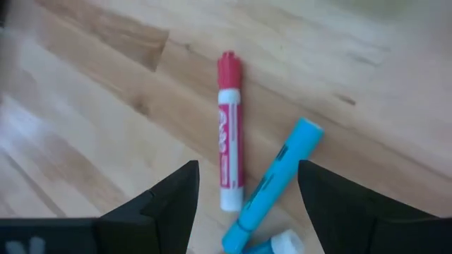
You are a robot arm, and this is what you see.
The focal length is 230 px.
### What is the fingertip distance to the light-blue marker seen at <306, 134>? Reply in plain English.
From the fingertips, the distance to the light-blue marker seen at <306, 134> comes to 5.8cm.

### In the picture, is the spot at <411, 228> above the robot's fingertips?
No.

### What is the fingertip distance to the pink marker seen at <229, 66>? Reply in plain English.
From the fingertips, the distance to the pink marker seen at <229, 66> comes to 8.9cm.

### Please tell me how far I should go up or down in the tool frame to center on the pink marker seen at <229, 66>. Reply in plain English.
For the arm to point straight at the pink marker seen at <229, 66>, its up/down shift in gripper coordinates is 3.8cm up.

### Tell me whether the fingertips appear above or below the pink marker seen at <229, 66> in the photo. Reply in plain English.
The fingertips appear below the pink marker seen at <229, 66> in the photo.

